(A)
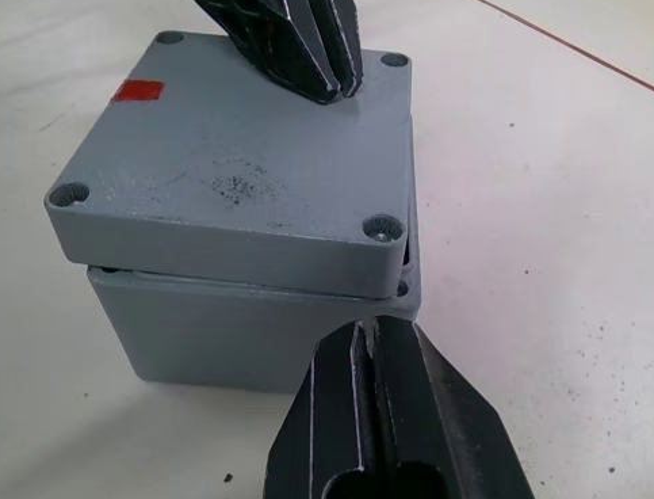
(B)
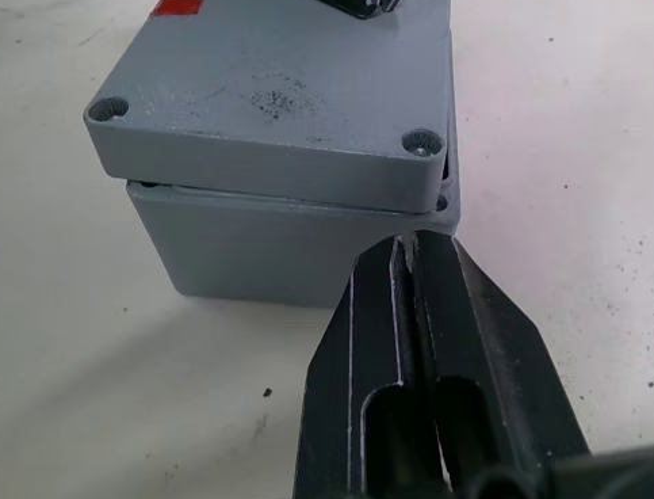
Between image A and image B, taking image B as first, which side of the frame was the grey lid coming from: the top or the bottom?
the top
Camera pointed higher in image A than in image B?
yes
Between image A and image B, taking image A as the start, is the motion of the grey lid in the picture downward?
no
